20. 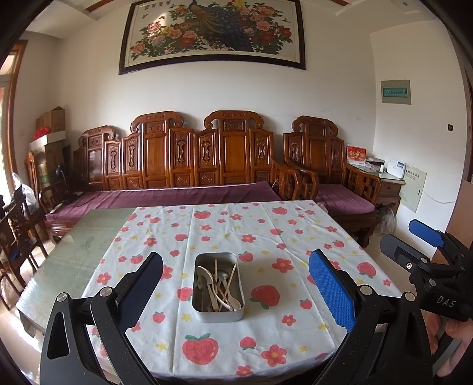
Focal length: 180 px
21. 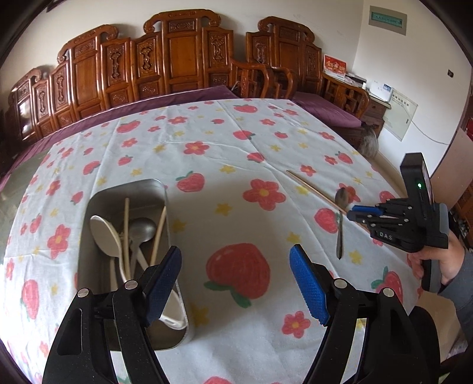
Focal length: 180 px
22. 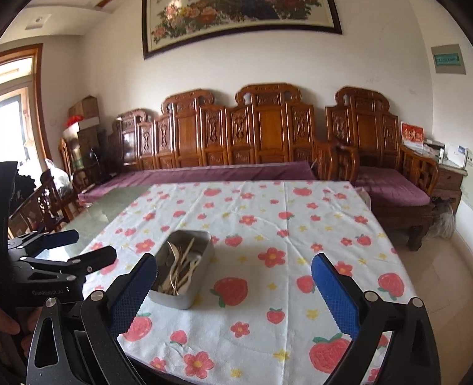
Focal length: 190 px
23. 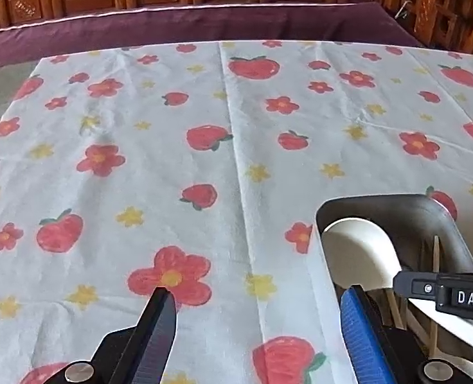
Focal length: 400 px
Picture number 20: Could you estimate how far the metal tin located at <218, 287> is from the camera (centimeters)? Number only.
45
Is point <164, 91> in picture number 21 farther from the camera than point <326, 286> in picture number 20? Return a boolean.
True
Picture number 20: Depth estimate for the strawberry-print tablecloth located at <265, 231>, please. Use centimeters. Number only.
73
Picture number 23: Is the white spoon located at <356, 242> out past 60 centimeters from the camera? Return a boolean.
False
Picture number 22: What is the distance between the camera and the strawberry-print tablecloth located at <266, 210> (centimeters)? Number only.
65
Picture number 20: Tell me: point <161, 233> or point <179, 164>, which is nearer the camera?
point <161, 233>
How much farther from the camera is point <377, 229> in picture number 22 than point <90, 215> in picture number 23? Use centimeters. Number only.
10
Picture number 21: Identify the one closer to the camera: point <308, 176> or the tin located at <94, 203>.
tin located at <94, 203>
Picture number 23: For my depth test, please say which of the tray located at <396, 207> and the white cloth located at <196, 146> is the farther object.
white cloth
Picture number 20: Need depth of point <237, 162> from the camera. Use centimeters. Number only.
155
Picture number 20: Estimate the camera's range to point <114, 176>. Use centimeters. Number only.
144
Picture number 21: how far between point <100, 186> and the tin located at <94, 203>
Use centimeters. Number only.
11
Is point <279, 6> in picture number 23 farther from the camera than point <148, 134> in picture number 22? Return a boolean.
False
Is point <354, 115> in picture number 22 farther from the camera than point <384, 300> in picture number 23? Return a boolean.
True
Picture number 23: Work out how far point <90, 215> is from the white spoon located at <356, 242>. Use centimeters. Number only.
25
